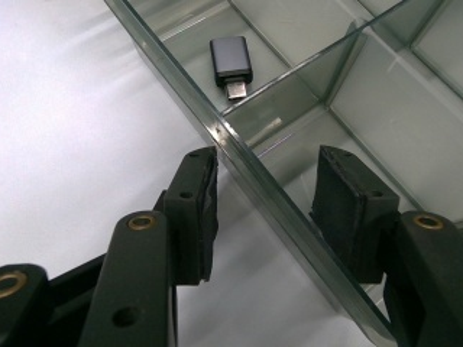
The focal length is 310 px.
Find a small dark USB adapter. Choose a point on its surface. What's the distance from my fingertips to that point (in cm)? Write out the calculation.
Where the fingertips would meet: at (275, 191), depth: about 11.2 cm
Small dark USB adapter: at (229, 46), depth: about 12.2 cm
Forward = object depth - fingertip depth = 12.2 - 11.2 = 1.0 cm
Right of the fingertips: about -1.7 cm
Down from the fingertips: about -5.6 cm
Total distance = sqrt(forward^2 + right^2 + down^2) = sqrt(1.0^2 + (-1.7)^2 + (-5.6)^2) = 5.9 cm
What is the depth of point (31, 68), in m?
0.125
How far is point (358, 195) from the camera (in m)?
0.063
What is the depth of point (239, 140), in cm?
7.0
